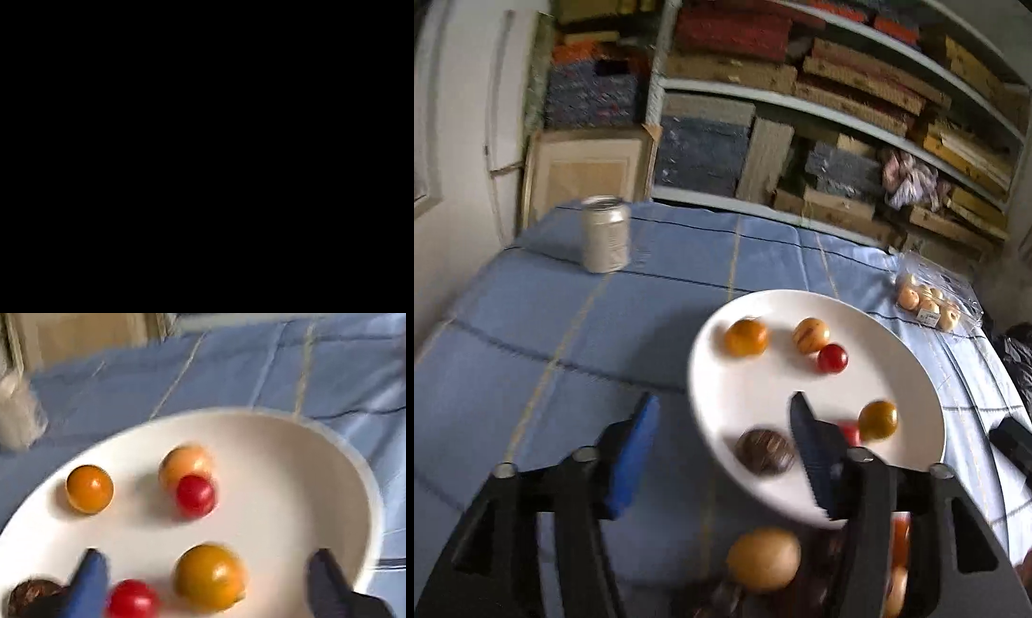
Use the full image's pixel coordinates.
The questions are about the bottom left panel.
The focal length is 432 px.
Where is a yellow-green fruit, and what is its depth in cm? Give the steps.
Pixel: (211, 578)
Endpoints: (182, 599), (239, 557)
Apparent span = √((239 − 182)² + (599 − 557)²) = 71 px
Actual span ≈ 3.7 cm
Distance = focal length × actual span ÷ apparent span = 432 × 3.7 ÷ 71 = 22.5 cm
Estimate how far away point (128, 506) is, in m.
0.33
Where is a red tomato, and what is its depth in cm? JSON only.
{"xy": [132, 605], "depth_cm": 21.6}
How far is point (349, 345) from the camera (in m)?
0.46
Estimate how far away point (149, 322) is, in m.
1.32
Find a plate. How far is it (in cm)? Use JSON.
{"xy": [283, 481], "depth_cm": 30.1}
